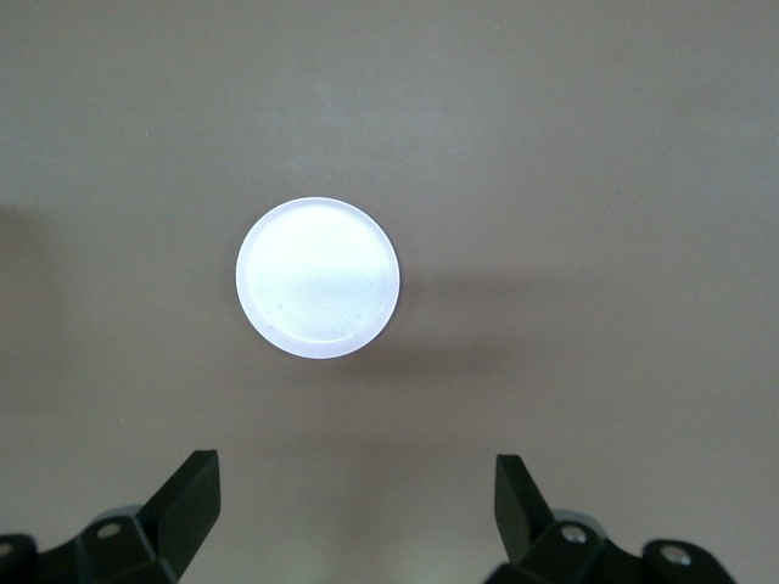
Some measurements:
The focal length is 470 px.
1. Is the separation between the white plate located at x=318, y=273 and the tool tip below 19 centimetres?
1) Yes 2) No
2)
